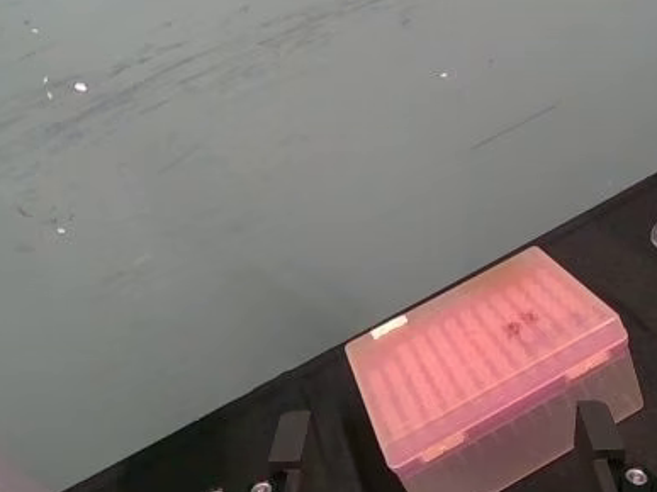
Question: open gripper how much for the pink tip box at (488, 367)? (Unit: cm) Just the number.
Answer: 11.6

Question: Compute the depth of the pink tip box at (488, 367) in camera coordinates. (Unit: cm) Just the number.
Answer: 30.0

